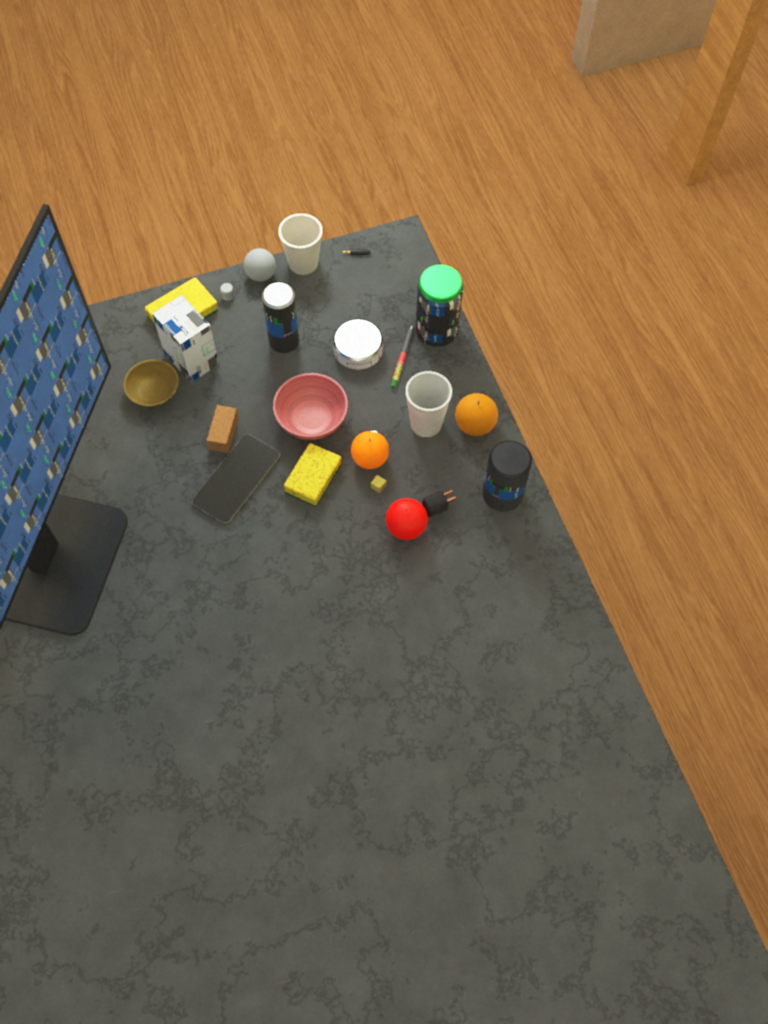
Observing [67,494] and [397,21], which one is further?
[397,21]

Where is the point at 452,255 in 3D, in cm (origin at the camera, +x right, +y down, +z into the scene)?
(17.6, -65.8, 281.8)

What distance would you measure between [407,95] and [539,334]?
2.839 feet

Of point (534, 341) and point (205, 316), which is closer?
point (205, 316)

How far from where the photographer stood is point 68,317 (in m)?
1.554

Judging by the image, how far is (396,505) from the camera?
1.711m

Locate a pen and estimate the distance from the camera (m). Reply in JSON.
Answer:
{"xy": [402, 357], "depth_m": 1.886}

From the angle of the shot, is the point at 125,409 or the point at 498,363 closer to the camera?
the point at 125,409

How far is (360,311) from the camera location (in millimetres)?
1940

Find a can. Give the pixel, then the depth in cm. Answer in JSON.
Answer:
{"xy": [506, 475], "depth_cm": 166.1}

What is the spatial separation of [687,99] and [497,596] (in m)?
1.703

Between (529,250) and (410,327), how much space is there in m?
1.028

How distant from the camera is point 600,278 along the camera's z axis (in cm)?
278.9

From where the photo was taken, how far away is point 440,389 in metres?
1.785

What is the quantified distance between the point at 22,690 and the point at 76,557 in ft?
0.719

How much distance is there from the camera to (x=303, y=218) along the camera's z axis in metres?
1.929

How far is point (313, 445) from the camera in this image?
179.0 cm

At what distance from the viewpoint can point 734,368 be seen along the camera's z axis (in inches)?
105.18

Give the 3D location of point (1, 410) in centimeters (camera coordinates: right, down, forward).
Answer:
(-49.2, -13.1, 141.4)
